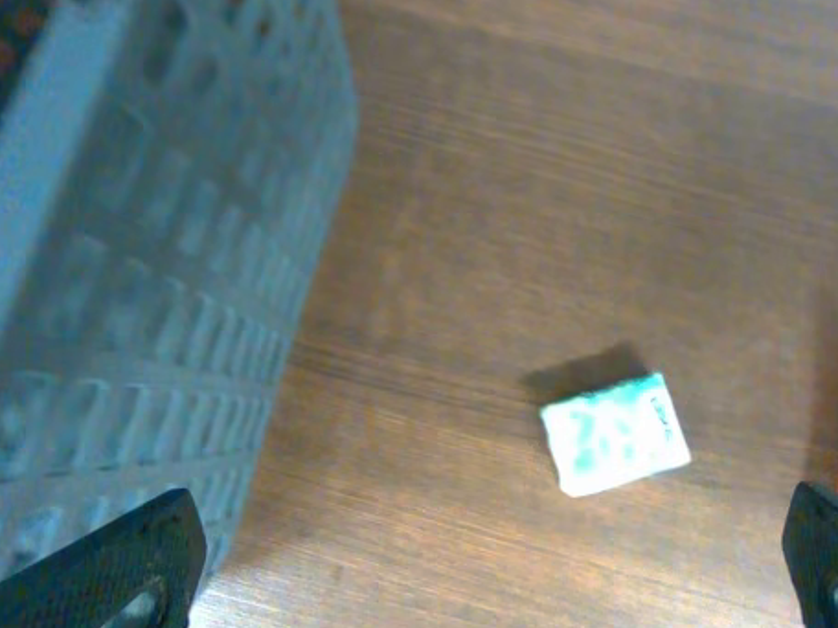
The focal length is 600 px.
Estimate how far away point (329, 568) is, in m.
0.36
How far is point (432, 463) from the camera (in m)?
0.37
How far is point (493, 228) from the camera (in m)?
0.40
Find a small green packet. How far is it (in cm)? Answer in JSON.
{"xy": [612, 426], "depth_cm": 34.4}
